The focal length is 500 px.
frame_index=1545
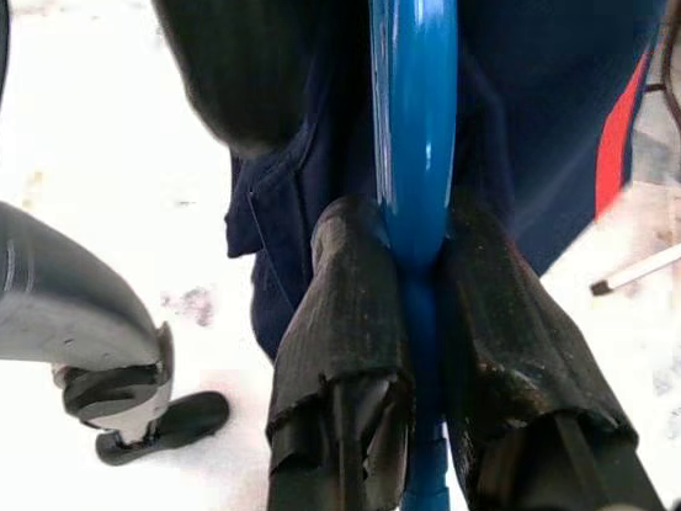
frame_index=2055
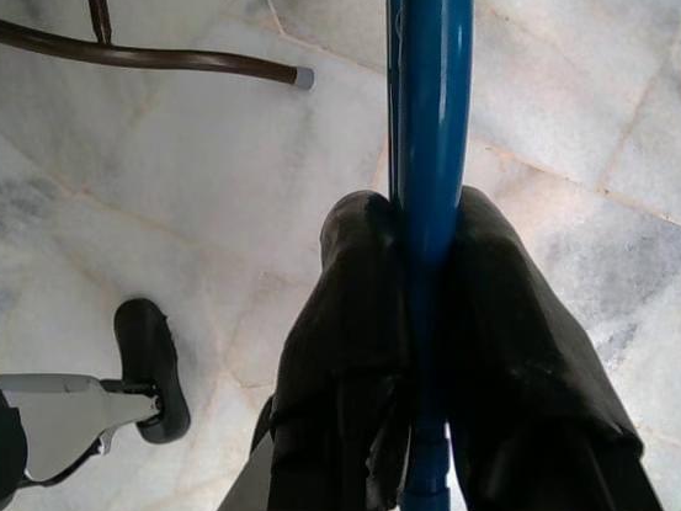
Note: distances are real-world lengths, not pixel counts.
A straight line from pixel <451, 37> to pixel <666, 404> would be 70cm long.
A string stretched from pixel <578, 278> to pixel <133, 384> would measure 55cm.
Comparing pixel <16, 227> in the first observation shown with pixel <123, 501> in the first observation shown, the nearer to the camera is pixel <16, 227> in the first observation shown.
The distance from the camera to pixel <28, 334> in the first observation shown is 31cm.
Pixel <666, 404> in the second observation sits 60cm from the camera.
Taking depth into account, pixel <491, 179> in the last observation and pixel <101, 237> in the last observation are 52cm apart.
